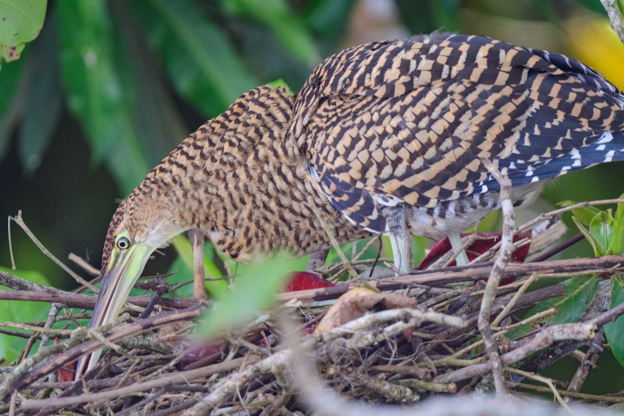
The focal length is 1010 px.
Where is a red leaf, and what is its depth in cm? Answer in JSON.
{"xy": [477, 249], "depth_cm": 85.5}
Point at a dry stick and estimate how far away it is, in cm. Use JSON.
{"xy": [497, 275], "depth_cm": 59.7}
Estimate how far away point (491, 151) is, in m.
0.751
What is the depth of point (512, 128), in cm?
75.3
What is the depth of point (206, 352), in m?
0.693
